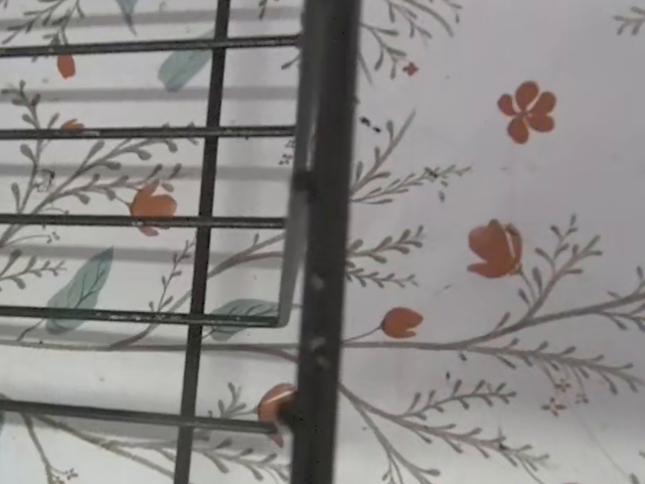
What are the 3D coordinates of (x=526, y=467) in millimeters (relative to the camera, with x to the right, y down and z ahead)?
(53, 56, 177)

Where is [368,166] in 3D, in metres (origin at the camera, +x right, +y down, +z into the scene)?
(0.013, -0.021, 0.207)

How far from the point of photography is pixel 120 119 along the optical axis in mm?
225

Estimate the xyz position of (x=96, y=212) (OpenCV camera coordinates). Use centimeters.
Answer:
(-7.5, -0.9, 21.7)

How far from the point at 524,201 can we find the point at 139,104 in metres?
0.13

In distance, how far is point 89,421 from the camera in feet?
0.65

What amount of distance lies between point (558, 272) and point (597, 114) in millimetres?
45

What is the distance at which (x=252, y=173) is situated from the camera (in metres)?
0.21

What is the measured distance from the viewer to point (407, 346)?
0.625 feet

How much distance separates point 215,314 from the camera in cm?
20.2

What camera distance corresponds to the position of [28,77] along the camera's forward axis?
0.23 meters

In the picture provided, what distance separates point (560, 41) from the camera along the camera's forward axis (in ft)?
0.69

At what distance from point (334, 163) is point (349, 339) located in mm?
111

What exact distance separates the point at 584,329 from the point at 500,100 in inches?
2.65

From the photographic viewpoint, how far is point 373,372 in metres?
0.19

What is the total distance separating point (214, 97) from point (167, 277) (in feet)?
0.19

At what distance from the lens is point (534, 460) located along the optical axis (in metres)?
0.18

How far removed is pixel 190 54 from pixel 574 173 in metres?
0.13
